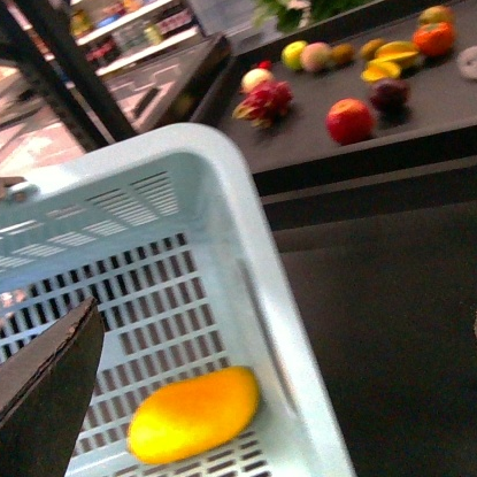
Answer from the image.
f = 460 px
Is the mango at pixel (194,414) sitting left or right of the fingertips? Left
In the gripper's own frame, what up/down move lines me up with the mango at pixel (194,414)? Down: 27.7cm
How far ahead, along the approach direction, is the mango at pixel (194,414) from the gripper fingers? 17.0cm
